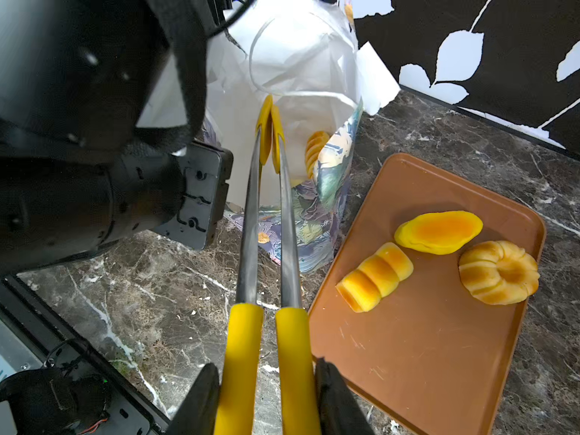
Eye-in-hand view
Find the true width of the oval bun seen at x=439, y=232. 6 centimeters, roughly.
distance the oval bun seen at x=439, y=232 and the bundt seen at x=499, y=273 10 centimeters or so.
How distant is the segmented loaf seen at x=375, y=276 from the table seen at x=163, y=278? They're about 34 centimeters apart.
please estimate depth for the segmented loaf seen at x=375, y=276 It's roughly 33 centimeters from the lens.
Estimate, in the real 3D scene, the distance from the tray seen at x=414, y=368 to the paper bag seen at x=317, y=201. Somewhere around 31 centimeters.
